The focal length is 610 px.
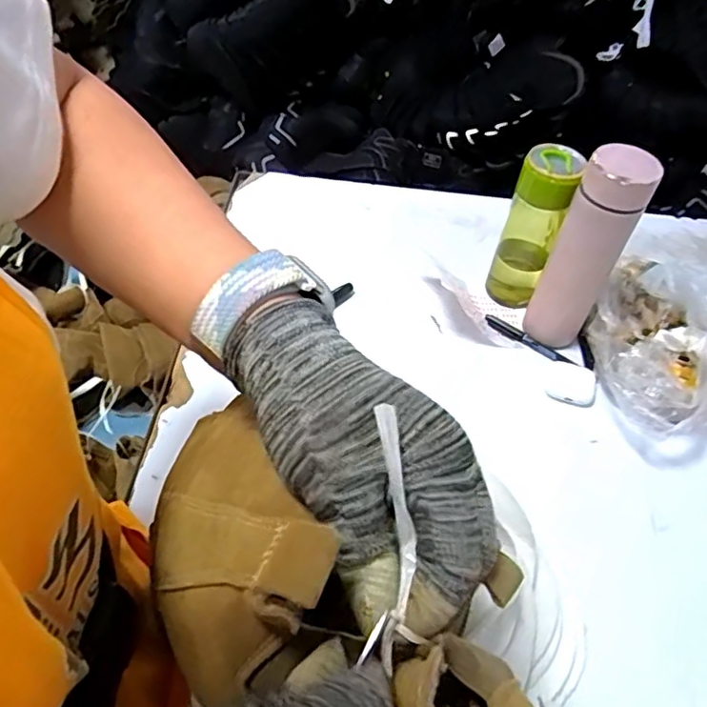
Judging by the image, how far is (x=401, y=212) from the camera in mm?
883

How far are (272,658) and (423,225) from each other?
70.7 cm

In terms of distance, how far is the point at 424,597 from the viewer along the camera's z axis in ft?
0.731

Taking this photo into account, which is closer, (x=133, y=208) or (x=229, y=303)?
(x=229, y=303)

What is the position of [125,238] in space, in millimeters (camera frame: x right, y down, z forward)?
(-111, -56, 295)

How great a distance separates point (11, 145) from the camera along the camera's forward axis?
261mm

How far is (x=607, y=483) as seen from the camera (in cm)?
62.4

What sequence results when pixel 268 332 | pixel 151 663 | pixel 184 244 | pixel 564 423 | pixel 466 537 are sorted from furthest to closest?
pixel 564 423 → pixel 151 663 → pixel 184 244 → pixel 268 332 → pixel 466 537

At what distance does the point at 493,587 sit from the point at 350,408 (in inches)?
3.97

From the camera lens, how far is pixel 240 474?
0.278 meters

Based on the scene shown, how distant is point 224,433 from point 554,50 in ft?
5.099

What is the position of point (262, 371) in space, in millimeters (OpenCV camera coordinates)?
(-38, 7, 251)

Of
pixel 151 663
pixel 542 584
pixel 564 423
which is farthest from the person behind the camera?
pixel 564 423

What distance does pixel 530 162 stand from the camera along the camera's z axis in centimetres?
64.0

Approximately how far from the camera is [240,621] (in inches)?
9.99

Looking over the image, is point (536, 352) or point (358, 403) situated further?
point (536, 352)

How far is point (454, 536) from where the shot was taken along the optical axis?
223 millimetres

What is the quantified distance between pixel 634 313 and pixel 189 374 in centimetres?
52.4

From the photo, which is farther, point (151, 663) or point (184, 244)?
point (151, 663)

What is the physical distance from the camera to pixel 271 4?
5.108ft

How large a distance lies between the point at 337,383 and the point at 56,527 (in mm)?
121

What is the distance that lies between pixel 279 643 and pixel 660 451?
1.733 feet

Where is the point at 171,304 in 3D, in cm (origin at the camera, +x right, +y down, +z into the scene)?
(-8.5, -2.3, 28.5)
